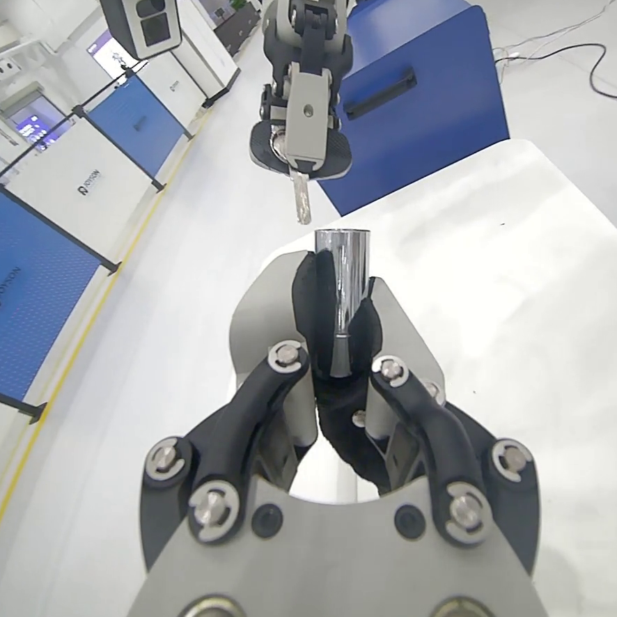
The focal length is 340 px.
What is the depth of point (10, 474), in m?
2.027
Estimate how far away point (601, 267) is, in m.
0.390
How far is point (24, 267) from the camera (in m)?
2.513
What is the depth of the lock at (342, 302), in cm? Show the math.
True size ≈ 5.1 cm
Opposite edges: (342, 228), (342, 377)
Size in the image = 377 - 228 = 149 px
Depth = focal length · true size / size in the image = 340 · 5.1 / 149 = 11.6 cm
